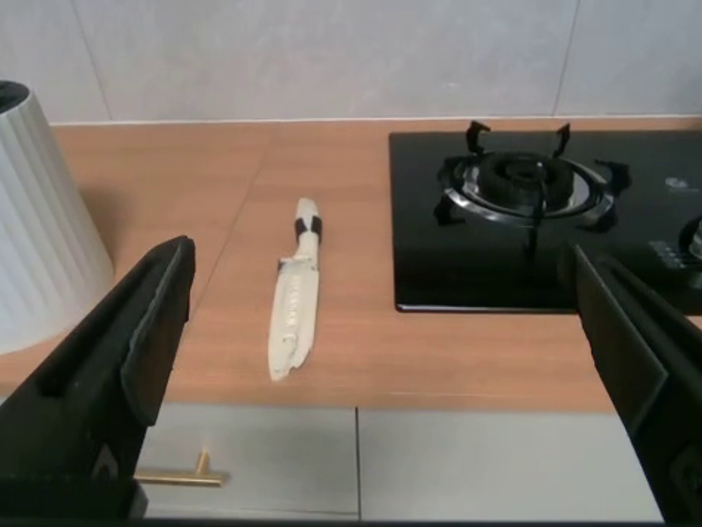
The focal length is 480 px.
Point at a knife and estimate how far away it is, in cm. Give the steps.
Pixel: (292, 290)
Edges: (274, 288), (317, 292)
Span in pixels = sqrt((317 - 274)^2 + (292 - 288)^2) = 43 px
True span ≈ 3.8 cm
Depth = focal length * true span / span in pixels = 480 * 3.8 / 43 = 42.4 cm
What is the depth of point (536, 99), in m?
0.789
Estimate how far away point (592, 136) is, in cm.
69.0
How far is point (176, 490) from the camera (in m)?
0.527
